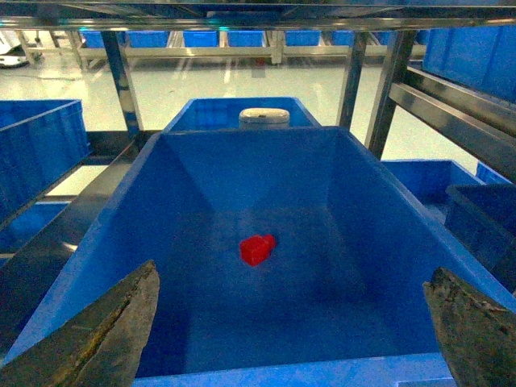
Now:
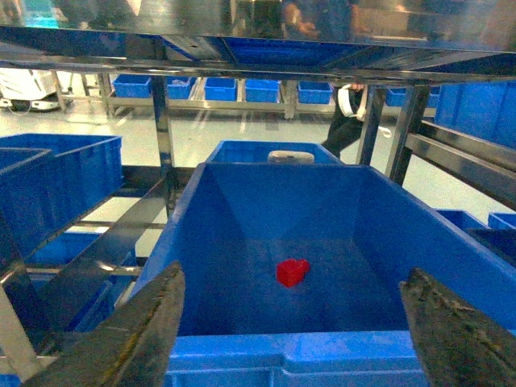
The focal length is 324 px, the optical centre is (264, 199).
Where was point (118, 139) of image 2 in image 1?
[78, 102]
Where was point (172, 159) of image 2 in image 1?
[138, 121]
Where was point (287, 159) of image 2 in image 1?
[259, 118]
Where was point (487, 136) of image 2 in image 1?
[477, 84]
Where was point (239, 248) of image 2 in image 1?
[205, 223]
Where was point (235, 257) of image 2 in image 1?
[200, 234]
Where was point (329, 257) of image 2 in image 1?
[300, 228]
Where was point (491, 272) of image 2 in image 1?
[453, 264]
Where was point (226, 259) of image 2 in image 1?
[191, 236]
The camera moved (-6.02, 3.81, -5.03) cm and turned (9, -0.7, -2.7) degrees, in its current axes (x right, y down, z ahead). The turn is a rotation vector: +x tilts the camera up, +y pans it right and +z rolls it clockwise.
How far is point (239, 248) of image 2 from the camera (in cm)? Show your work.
Same point in image 1: (205, 223)
Lens distortion: small
Corrected for the turn = (205, 223) rotated by (-9, 0.7, 2.7) degrees = (205, 272)
Shift in x = 205 - 239 = -34 px
Pixels from centre = 205 - 264 = -59 px
Depth = (focal length * move right - pixels from centre * move ahead) / shift = (324 * (-6.02) - (-59) * (-5.03)) / (-34) = (-1950.48 - 296.77) / (-34) = -2247.25 / (-34) = 66.1 cm
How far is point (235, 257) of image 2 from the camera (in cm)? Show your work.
Same point in image 1: (200, 234)
Lens distortion: small
Corrected for the turn = (200, 234) rotated by (-9, 0.7, 2.7) degrees = (199, 284)
Shift in x = 199 - 235 = -36 px
Pixels from centre = 199 - 264 = -65 px
Depth = (focal length * move right - pixels from centre * move ahead) / shift = (324 * (-6.02) - (-65) * (-5.03)) / (-36) = (-1950.48 - 326.95) / (-36) = -2277.43 / (-36) = 63.3 cm
